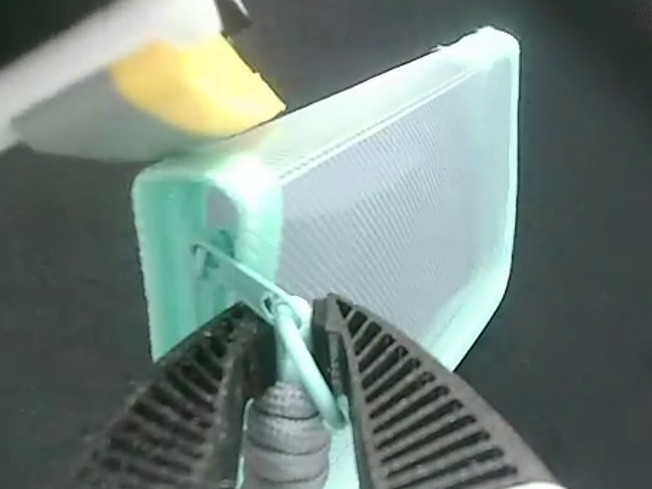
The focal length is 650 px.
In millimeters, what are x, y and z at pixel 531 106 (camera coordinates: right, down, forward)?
(126, -85, 393)

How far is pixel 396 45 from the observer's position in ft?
1.225

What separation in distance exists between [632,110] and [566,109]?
0.182 ft

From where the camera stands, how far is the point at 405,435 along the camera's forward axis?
0.089m

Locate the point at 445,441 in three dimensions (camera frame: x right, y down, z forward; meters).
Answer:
(0.016, 0.026, 0.086)

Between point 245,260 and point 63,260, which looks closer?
point 245,260

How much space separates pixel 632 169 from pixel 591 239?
71mm

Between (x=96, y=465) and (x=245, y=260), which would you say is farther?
(x=245, y=260)

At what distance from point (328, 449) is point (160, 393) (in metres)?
0.038

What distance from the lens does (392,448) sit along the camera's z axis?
0.086 metres

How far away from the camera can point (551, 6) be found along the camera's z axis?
0.440 m

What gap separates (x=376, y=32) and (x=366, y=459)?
1.064 feet

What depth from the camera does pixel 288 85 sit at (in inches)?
13.16

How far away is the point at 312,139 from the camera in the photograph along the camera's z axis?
0.455 ft

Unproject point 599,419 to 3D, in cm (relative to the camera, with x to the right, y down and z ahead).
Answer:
(13.1, 8.4, 31.2)

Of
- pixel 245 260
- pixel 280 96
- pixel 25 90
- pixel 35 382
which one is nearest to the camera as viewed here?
pixel 25 90

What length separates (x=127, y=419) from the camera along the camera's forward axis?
0.090 m

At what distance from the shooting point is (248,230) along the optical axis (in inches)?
4.49

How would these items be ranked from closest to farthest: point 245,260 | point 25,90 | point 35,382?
point 25,90, point 245,260, point 35,382

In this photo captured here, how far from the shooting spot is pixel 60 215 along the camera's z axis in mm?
270

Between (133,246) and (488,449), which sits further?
(133,246)

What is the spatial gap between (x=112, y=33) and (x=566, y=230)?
32.5 centimetres

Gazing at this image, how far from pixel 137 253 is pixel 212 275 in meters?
0.162
